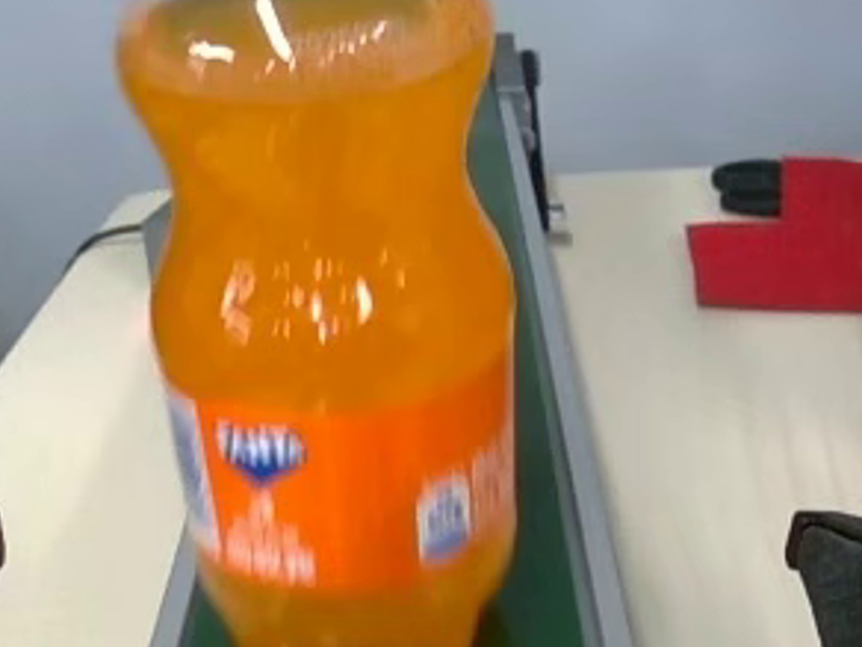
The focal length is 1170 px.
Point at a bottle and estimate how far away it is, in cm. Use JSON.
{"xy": [305, 45], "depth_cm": 17.2}
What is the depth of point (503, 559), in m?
0.218
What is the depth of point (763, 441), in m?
0.405
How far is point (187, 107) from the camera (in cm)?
17.9
